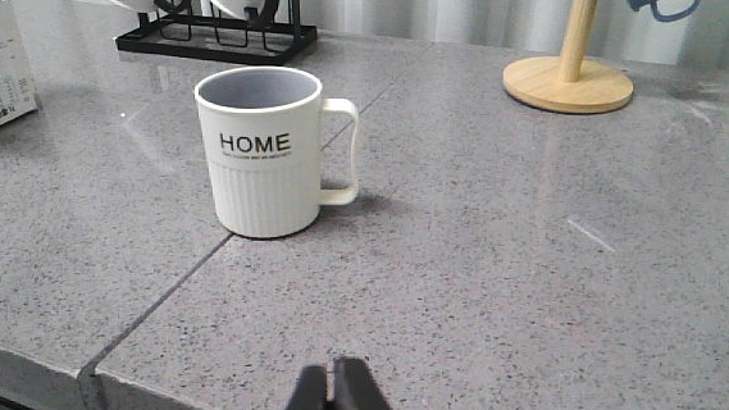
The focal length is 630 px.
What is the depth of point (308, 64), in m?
0.744
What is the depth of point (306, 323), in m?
0.367
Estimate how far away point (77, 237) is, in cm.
44.7
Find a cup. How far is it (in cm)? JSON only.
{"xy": [259, 112], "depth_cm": 38.2}
